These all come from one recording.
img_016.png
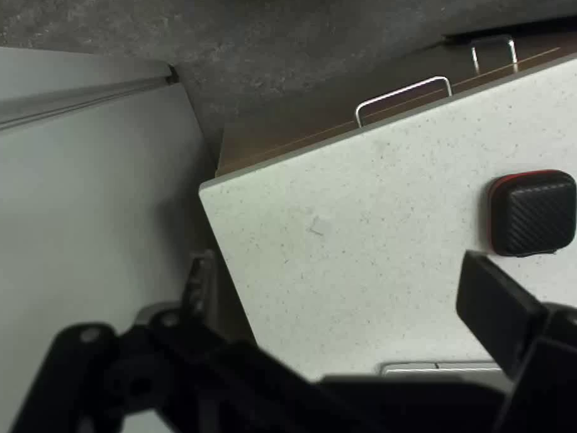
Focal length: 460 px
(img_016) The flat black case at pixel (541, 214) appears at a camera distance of 42 centimetres.
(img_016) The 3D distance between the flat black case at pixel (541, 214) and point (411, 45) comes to 98 centimetres.
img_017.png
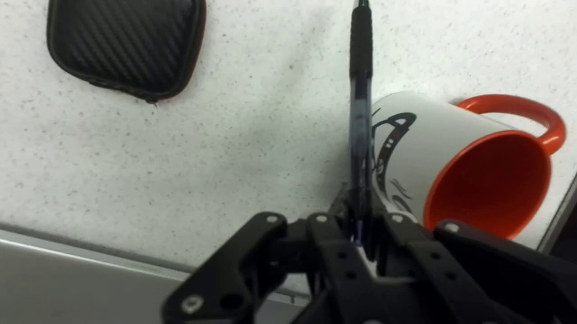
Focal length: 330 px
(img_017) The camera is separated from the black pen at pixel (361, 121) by 16 centimetres.
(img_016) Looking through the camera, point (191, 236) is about 72 centimetres away.
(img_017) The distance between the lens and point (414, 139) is 20 centimetres.
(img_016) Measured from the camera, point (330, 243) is 44 centimetres away.
